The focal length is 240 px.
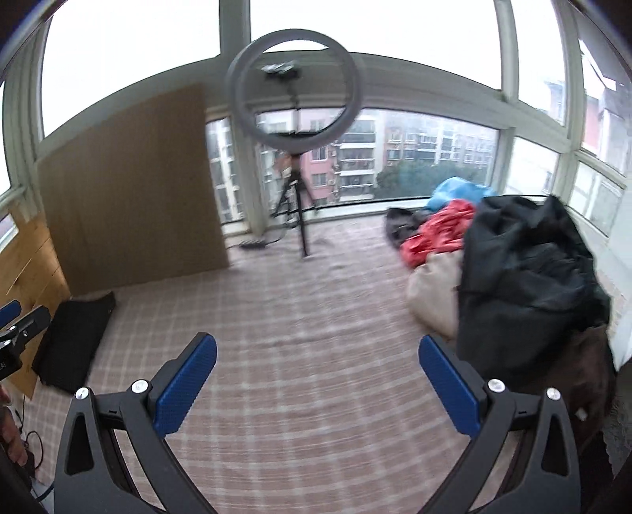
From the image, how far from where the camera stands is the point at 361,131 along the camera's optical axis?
572mm

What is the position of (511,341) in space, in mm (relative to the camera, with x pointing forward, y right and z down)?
(205, 230, 90)

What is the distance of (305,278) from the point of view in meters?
0.467

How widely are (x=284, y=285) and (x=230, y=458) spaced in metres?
0.317

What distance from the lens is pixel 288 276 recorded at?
476mm

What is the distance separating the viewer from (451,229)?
1.406ft

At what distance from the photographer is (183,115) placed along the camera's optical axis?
1.183 feet

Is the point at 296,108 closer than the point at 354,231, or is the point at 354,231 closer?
the point at 296,108

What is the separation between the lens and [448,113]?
1.617ft

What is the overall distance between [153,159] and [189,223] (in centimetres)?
16.3

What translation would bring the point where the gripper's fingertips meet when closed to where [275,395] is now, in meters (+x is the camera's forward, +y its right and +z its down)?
(0.151, -0.053, 0.134)

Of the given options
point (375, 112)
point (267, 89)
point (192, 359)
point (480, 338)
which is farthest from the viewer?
point (375, 112)

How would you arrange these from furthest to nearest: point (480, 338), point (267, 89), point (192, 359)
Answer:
1. point (267, 89)
2. point (480, 338)
3. point (192, 359)

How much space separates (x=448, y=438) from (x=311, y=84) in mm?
629

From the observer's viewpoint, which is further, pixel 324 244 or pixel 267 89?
pixel 324 244

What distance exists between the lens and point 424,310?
13.98 inches

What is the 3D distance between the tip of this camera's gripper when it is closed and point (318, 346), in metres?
0.229

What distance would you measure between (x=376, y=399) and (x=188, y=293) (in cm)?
39.6

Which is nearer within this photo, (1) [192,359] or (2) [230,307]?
(1) [192,359]

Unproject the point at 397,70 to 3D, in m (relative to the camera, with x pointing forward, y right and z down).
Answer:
(0.400, 0.186, -0.438)

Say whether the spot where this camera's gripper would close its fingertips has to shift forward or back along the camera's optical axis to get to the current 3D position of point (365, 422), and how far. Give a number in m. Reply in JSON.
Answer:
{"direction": "forward", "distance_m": 0.114}

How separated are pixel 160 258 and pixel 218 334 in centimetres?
25.5

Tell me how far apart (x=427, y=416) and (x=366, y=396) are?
0.281 feet

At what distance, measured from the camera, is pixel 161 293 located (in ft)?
1.460

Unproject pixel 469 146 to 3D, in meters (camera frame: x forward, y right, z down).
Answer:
(0.639, 0.524, -0.400)

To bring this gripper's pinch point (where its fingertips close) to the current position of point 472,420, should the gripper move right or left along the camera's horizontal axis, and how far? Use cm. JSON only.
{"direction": "right", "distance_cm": 4.9}

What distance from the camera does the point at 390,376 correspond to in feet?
0.963
